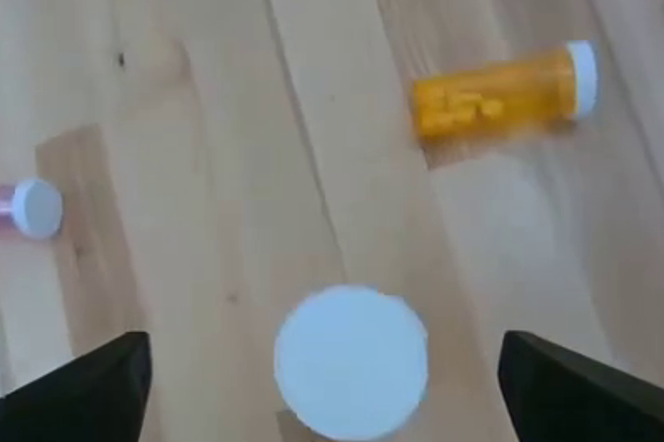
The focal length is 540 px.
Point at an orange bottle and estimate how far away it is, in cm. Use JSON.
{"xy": [531, 92], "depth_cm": 19.3}
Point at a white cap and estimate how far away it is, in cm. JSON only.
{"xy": [349, 346], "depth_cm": 15.3}
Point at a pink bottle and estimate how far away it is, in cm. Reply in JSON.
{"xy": [20, 207], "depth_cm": 23.7}
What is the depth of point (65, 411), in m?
0.072
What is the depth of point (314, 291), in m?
0.226
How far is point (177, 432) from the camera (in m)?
0.237
